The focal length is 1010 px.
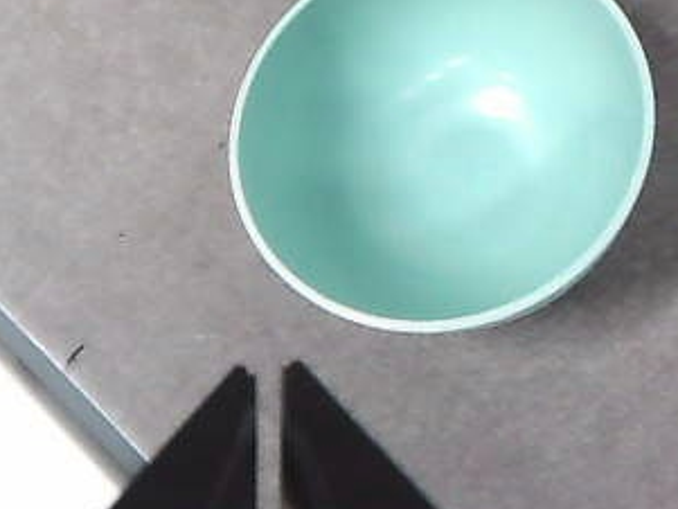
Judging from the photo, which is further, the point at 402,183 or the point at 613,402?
the point at 402,183

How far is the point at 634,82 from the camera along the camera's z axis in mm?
270

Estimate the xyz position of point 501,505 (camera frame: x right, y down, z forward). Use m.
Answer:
(0.046, 0.071, 0.304)

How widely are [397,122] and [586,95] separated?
6.5 cm

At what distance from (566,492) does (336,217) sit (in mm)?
106

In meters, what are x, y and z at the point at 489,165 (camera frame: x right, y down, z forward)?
(0.049, -0.029, 0.330)

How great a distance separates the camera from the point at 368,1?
1.010 ft

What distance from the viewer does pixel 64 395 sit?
0.361 m

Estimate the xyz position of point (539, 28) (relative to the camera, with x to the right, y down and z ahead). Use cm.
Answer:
(5.9, -6.7, 30.2)

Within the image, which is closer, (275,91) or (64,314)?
(275,91)

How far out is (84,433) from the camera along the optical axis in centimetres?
35.4

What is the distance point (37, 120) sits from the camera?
1.302ft

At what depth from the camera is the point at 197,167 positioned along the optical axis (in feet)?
1.208

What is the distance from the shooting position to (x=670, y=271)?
30.8 centimetres

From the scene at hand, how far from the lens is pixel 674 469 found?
293 mm

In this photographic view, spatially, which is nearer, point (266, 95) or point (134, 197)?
point (266, 95)

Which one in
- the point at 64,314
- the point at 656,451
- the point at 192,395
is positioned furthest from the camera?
the point at 64,314

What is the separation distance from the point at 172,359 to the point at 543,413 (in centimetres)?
12.4

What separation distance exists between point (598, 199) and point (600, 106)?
1.09 inches

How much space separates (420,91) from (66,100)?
14.9cm

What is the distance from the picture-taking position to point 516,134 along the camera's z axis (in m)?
0.328

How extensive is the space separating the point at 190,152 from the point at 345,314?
0.115 metres

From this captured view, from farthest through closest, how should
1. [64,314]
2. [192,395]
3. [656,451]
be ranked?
[64,314]
[192,395]
[656,451]
